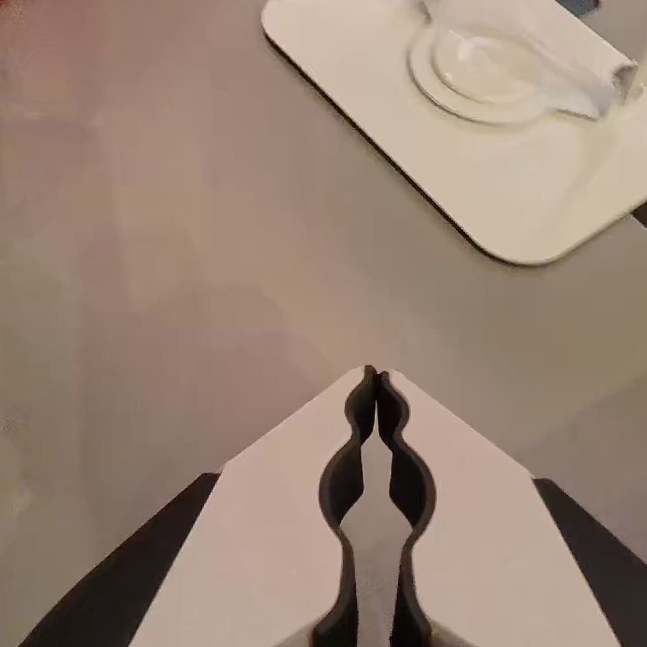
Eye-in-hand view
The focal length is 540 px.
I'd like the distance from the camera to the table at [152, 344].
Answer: 9.3in.
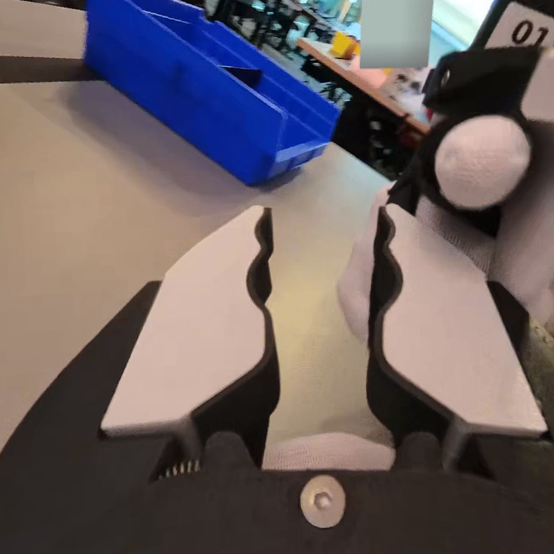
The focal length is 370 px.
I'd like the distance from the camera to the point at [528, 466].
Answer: 2.1in.
